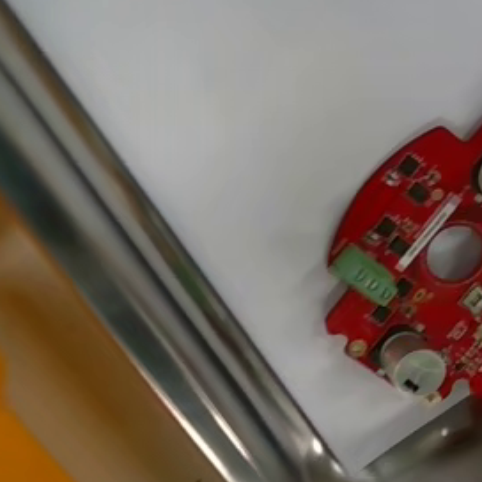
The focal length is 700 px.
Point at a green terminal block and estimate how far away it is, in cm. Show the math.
Pixel: (355, 268)
Endpoints: (338, 256), (394, 297)
Apparent size = sqrt((394 - 338)^2 + (297 - 256)^2) = 69 px
True size: about 2.1 cm
Distance = focal length * true size / apparent size = 700 * 2.1 / 69 = 21.3 cm
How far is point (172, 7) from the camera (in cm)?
17.6
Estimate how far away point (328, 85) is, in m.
0.192
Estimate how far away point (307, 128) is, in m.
0.196
